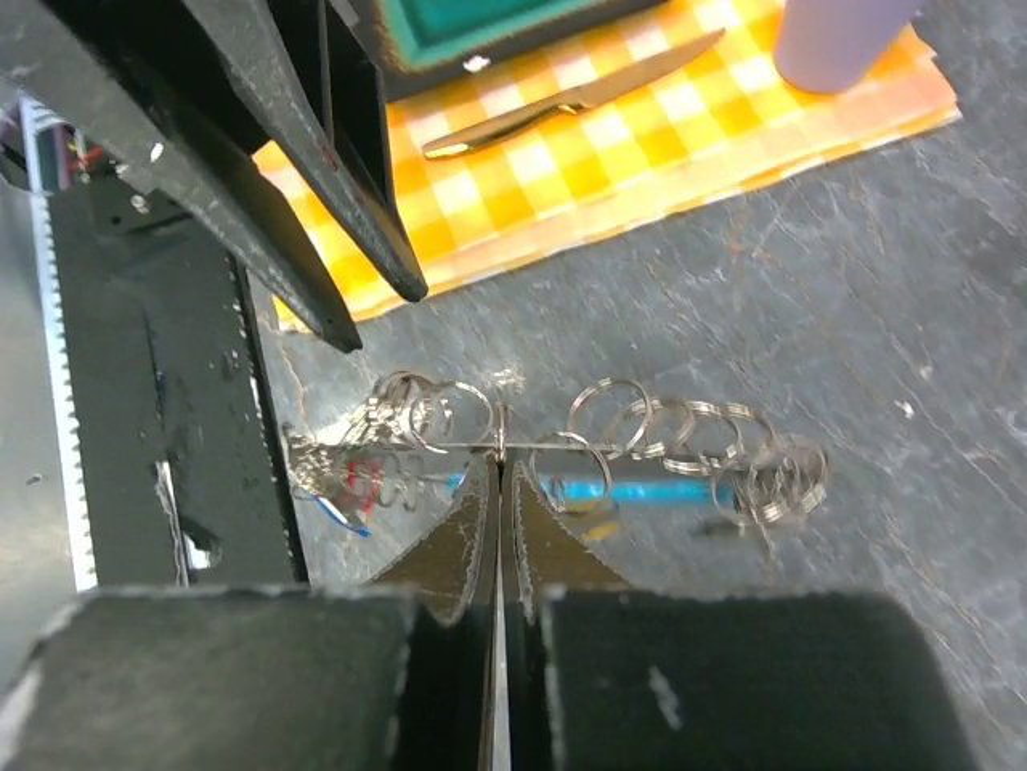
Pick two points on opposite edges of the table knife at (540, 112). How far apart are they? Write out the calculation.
Physical size ≈ 19.9 cm
Edge pixels: (426, 157), (708, 48)
Size in the image = √((708 − 426)² + (157 − 48)²) = 302 px
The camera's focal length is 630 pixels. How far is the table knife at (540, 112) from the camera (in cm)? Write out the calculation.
Distance = focal length × physical size ÷ size in the image = 630 × 19.9 ÷ 302 = 41.5 cm
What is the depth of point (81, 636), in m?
0.033
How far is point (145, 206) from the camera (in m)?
0.409
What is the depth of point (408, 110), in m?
0.417
